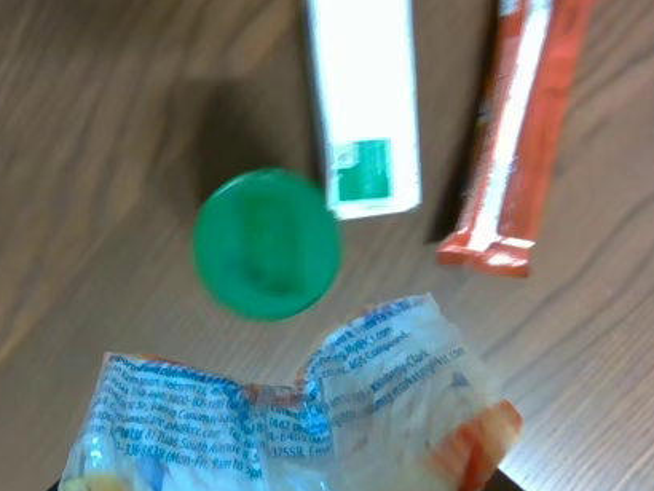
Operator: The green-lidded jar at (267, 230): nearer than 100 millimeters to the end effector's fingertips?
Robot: No
